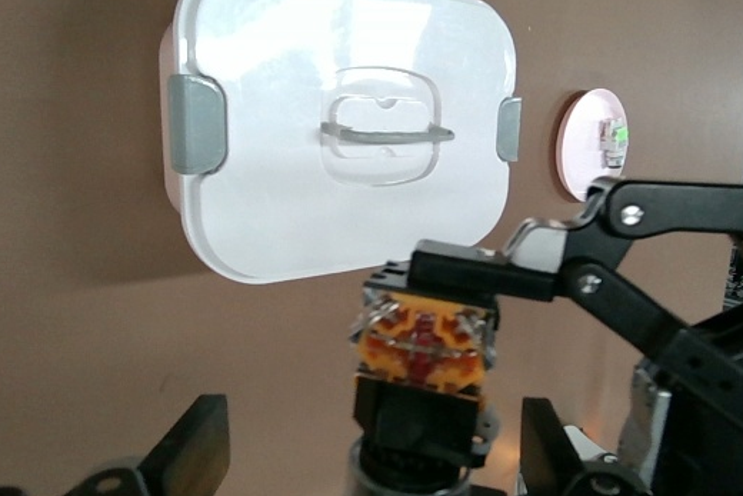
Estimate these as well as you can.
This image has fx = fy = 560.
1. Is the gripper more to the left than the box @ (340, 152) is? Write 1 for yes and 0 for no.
0
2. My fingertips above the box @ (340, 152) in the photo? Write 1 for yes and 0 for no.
0
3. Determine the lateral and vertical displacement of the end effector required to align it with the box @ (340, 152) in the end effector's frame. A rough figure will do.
left 0.04m, up 0.09m
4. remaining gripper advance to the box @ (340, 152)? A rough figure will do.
0.29m
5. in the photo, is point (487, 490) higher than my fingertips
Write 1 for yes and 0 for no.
0
